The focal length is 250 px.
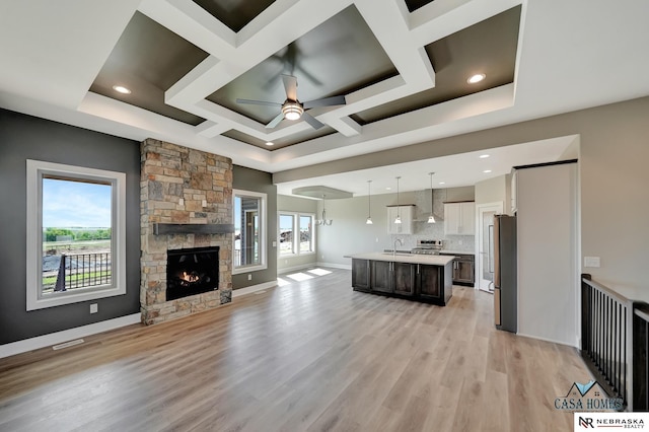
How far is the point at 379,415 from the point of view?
2.11 metres

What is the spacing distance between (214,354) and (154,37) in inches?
139

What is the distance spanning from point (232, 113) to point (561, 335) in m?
5.72

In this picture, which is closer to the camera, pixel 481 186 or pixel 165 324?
pixel 165 324

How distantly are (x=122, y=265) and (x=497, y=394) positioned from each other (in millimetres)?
5334

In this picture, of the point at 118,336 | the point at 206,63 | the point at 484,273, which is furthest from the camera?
the point at 484,273

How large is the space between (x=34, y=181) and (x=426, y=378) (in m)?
5.50

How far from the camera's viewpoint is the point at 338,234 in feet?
33.2

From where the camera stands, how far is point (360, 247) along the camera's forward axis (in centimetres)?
957

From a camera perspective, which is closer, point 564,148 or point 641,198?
point 641,198

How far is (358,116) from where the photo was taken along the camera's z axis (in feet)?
13.1

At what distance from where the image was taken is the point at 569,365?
2.89 m

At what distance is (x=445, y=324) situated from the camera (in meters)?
4.13

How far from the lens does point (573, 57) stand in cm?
218

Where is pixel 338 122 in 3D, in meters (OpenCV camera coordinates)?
(0.21, -1.42, 3.78)

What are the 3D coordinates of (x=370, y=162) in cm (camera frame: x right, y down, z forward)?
(92, -106, 496)

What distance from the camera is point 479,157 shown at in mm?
4305

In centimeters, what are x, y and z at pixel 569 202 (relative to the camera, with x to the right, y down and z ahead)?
(333, -19, 339)

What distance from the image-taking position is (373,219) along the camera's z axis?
9336mm

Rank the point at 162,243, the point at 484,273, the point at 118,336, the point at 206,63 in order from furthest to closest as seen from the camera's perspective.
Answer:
1. the point at 484,273
2. the point at 162,243
3. the point at 118,336
4. the point at 206,63

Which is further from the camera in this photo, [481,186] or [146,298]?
[481,186]

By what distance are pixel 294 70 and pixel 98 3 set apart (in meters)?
1.67

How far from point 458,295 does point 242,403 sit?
539 cm
